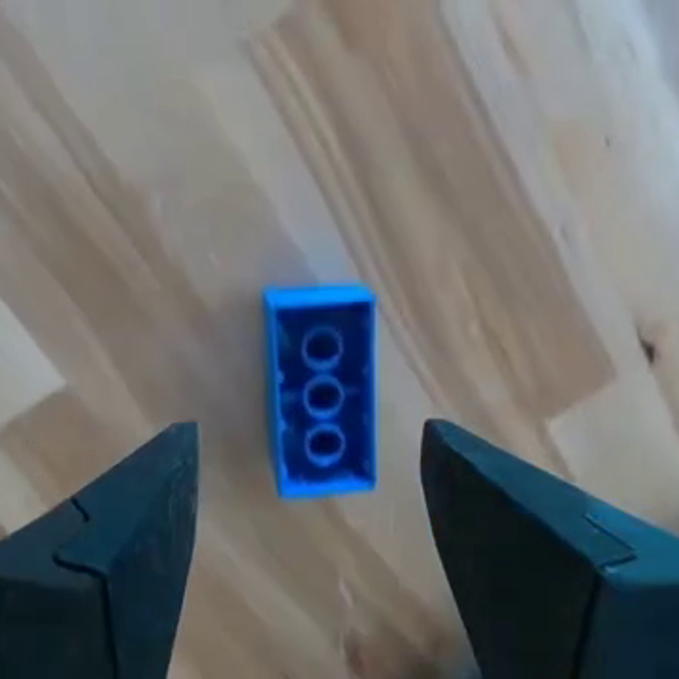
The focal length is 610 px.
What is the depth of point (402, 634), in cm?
25.2
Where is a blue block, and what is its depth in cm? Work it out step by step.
Position in the image: (319, 340)
Edges: (267, 392), (373, 390)
Size in the image = √((373 - 267)² + (392 - 390)²) = 106 px
Real size ≈ 3.5 cm
Distance from the camera = focal length × real size / size in the image = 610 × 3.5 / 106 = 20.1 cm
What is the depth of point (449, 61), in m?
0.195
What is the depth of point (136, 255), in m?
0.197
